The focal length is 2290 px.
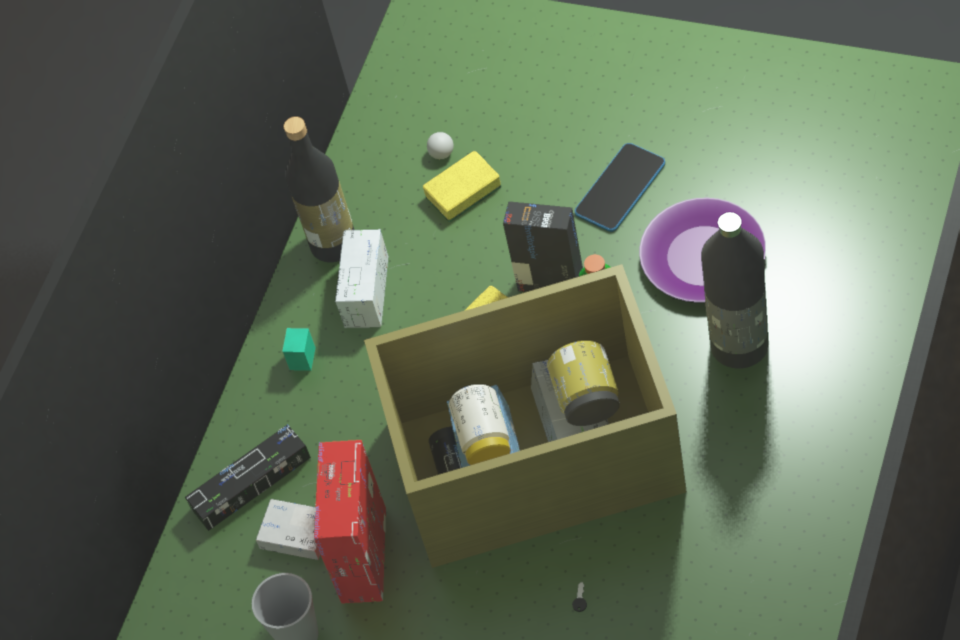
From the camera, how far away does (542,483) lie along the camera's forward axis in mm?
3153

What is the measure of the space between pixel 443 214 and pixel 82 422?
2.121 ft

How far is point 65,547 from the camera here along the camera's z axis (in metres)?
3.457

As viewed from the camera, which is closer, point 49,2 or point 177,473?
point 177,473

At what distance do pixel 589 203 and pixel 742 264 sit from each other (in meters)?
0.452

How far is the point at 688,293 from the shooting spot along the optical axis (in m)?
3.443

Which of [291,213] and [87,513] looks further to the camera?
[291,213]

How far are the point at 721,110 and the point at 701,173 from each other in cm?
12.7

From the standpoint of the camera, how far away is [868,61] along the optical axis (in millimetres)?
3655

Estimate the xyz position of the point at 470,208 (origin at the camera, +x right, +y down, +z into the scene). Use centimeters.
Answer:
(-1.5, -17.5, 360.3)

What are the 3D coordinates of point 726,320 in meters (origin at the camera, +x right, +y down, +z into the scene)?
(0.352, 0.001, 3.273)

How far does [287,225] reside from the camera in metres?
4.079

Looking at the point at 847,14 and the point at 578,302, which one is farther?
the point at 847,14

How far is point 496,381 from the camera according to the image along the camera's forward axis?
337.5 centimetres

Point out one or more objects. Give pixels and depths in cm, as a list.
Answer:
- box [362, 278]: 346.8 cm

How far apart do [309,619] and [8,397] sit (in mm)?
522

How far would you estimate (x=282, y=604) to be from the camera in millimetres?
3218

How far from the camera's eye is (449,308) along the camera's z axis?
350.6 cm
